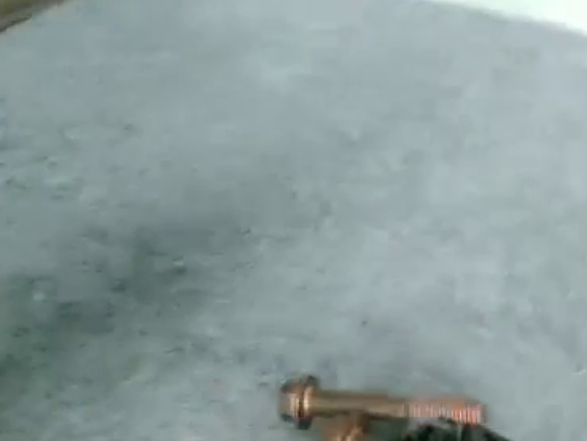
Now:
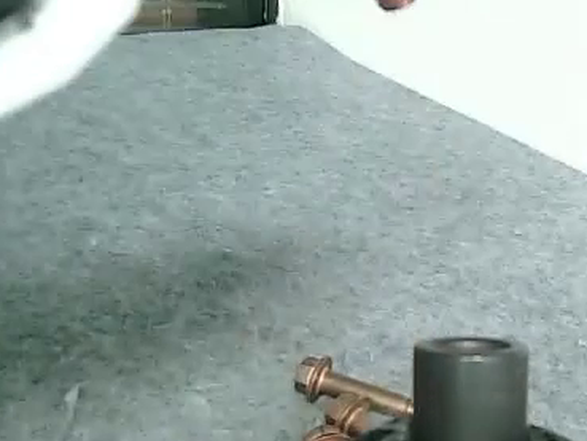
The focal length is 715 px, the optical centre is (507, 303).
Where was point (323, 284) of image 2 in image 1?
[290, 271]
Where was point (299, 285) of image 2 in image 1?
[264, 282]
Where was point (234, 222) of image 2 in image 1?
[179, 221]
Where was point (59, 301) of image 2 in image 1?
[15, 382]
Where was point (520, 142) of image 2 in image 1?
[478, 9]
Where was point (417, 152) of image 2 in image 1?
[363, 61]
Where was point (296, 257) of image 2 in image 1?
[254, 245]
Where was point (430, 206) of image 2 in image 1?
[390, 130]
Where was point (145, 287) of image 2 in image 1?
[100, 335]
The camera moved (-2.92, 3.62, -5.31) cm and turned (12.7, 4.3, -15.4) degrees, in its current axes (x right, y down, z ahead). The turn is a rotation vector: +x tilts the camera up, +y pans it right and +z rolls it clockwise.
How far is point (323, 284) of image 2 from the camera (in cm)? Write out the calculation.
In image 1: (290, 271)
Lens distortion: small
Without the rotation = (290, 271) rotated by (-12.7, -4.3, 15.4) degrees = (224, 364)
Shift in x = 224 − 323 = -99 px
Pixels from centre = 224 − 507 = -283 px
Depth = (focal length × move right − pixels from centre × move ahead) / shift = (715 × (-2.92) − (-283) × (-5.31)) / (-99) = (-2087.8 − 1502.73) / (-99) = -3590.53 / (-99) = 36.3 cm
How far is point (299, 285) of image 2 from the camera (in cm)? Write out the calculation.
In image 1: (264, 282)
Lens distortion: small
Without the rotation = (264, 282) rotated by (-12.7, -4.3, 15.4) degrees = (194, 368)
Shift in x = 194 − 299 = -105 px
Pixels from centre = 194 − 507 = -313 px
Depth = (focal length × move right − pixels from centre × move ahead) / shift = (715 × (-2.92) − (-313) × (-5.31)) / (-105) = (-2087.8 − 1662.03) / (-105) = -3749.83 / (-105) = 35.7 cm
